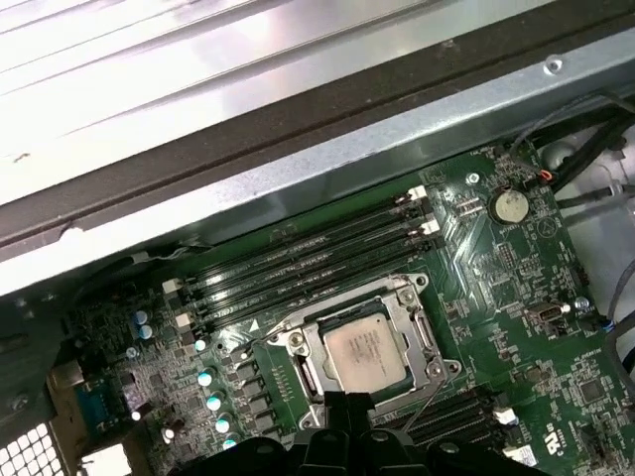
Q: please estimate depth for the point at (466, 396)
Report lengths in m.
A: 0.231 m
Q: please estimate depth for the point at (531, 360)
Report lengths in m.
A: 0.236 m
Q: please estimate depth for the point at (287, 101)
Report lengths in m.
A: 0.086 m
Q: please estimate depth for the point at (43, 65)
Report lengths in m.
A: 0.256 m
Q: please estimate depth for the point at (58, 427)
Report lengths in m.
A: 0.200 m
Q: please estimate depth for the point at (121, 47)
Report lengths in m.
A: 0.258 m
